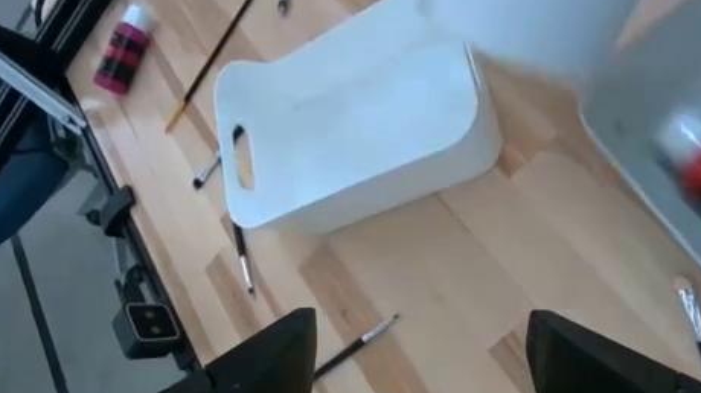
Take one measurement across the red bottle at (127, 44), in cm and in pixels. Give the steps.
True size ≈ 10.1 cm
Opposite edges: (108, 88), (144, 7)
Apparent size = √((144 − 108)² + (88 − 7)²) = 89 px
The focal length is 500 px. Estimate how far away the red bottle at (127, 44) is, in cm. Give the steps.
Depth = focal length × true size / apparent size = 500 × 10.1 / 89 = 56.7 cm
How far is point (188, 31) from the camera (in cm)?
54.5
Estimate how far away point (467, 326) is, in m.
0.345
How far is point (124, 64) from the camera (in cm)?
56.4
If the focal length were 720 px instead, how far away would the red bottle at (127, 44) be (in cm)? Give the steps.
Depth = focal length × true size / apparent size = 720 × 10.1 / 89 = 81.7 cm
